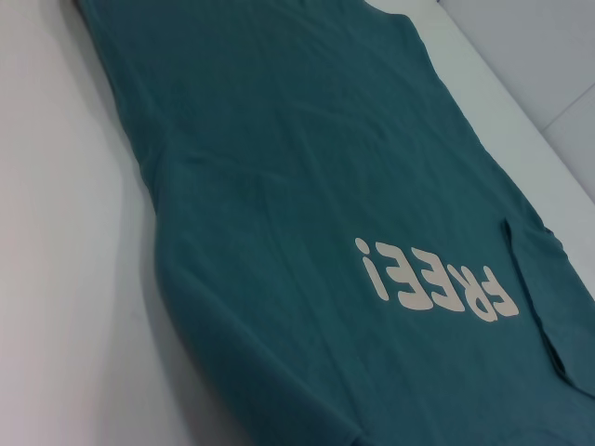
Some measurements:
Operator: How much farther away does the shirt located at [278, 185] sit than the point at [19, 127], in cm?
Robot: 9.7
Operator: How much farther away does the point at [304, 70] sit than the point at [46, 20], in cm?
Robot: 18.6
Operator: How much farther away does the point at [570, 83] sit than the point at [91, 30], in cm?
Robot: 62.5
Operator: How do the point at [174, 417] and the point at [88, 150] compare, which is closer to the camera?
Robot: point at [174, 417]
